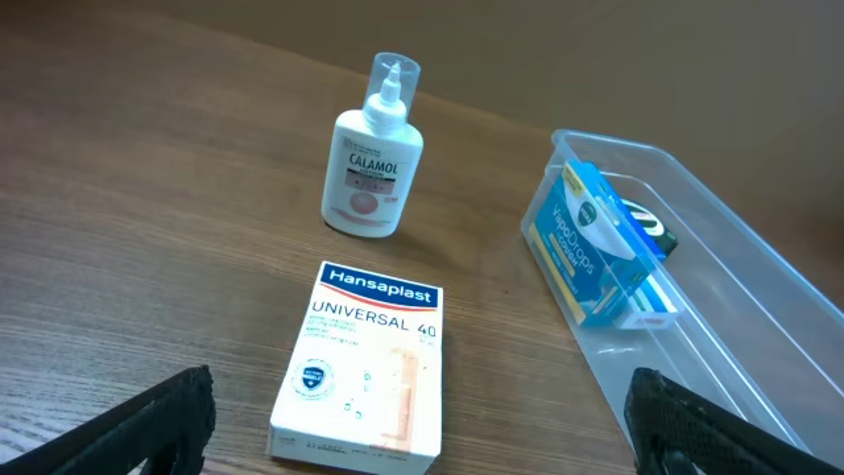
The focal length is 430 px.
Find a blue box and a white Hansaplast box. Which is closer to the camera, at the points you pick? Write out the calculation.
Blue box: at (594, 244), depth ≈ 31.9 cm
White Hansaplast box: at (363, 363), depth ≈ 22.4 cm
Depths: 22.4 < 31.9
Closer to the camera: white Hansaplast box
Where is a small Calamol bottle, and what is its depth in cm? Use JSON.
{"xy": [365, 164], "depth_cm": 29.8}
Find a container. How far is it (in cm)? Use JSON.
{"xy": [739, 283], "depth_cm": 31.9}
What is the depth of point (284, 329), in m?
0.269
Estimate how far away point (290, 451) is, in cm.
20.5
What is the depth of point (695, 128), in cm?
59.8
